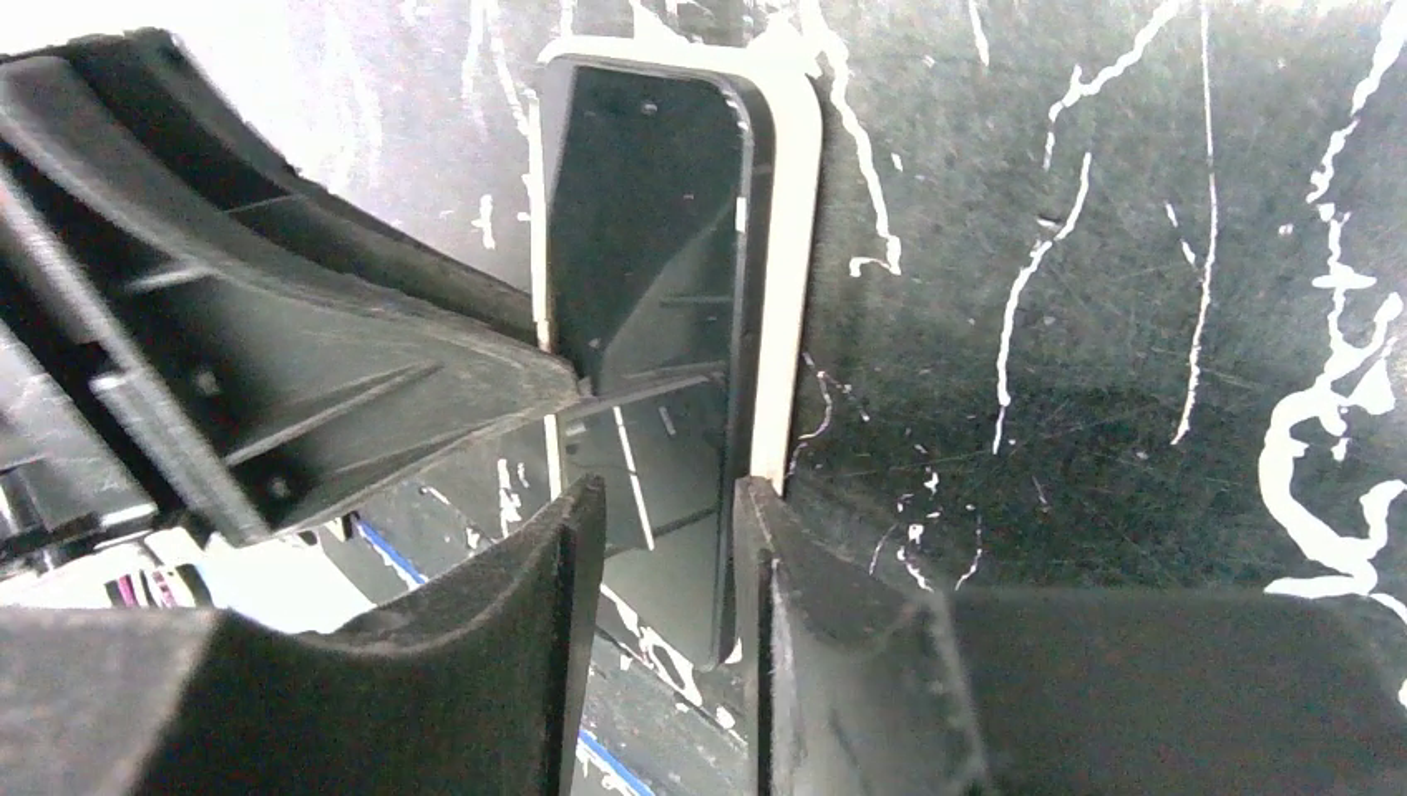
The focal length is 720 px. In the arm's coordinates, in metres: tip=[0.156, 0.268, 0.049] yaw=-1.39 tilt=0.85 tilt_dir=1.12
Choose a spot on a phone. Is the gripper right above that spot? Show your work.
Phone: pixel (676, 183)
Where the gripper would land: (741, 450)
Gap right in the image: about -0.016 m
Gap up in the image: about 0.058 m
Image right, in the arm's axes = (cos(yaw), sin(yaw)) = (cos(-1.39), sin(-1.39)) = (0.180, -0.984)
Image up, in the arm's axes = (-sin(yaw), cos(yaw)) = (0.984, 0.180)
Move = gap right * image right + gap up * image up = -0.016 * (0.180, -0.984) + 0.058 * (0.984, 0.180) = (0.054, 0.026) m
Target = tip + move = (0.156, 0.268) + (0.054, 0.026) = (0.210, 0.294) m
Length of the move = sqrt(0.054^2 + 0.026^2) = 0.060 m
Lined up (within 0.02 m)? 0.060 >= 0.02, so no
